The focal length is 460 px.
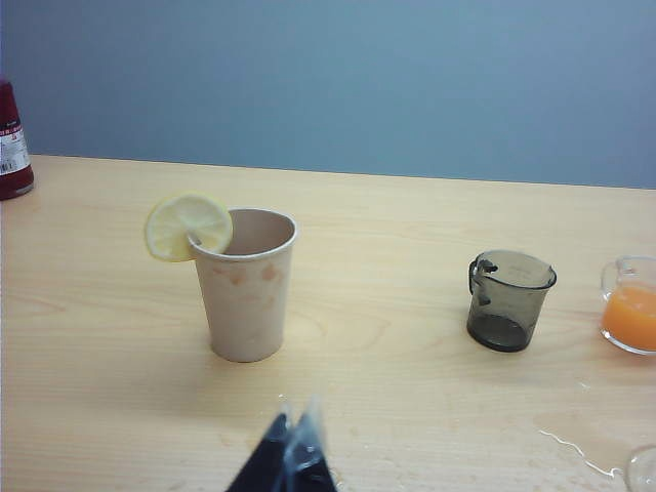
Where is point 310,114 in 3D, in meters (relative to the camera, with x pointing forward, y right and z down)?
(0.679, -0.039, -0.194)

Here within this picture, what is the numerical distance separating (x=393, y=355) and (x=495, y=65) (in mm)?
478

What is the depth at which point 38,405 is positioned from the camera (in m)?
0.294

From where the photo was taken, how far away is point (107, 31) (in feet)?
2.080

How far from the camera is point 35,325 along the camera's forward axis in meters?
0.361

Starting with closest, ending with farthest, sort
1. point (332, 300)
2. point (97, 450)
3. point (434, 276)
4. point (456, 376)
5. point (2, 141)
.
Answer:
point (97, 450), point (456, 376), point (332, 300), point (434, 276), point (2, 141)

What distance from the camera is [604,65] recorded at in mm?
643

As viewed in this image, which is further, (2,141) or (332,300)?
(2,141)

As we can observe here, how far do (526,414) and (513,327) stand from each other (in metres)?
0.067

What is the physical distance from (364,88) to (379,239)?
256 millimetres

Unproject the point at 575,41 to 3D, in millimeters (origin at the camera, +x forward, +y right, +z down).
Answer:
(630, 322, -277)

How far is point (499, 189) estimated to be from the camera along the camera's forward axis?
0.693 metres

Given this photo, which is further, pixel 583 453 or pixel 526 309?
pixel 526 309

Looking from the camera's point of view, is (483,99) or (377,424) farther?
(483,99)

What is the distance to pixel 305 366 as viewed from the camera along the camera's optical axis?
0.337 meters

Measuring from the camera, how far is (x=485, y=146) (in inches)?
27.50

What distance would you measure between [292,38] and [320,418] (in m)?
0.520

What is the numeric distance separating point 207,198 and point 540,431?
0.853 ft

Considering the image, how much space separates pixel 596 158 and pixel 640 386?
0.470 metres

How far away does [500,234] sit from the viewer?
553 mm

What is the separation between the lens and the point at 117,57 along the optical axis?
0.649 m

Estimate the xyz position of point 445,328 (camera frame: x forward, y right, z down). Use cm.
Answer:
(38.6, 9.0, 6.7)

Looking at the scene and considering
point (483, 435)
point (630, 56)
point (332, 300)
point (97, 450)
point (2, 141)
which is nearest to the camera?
point (97, 450)
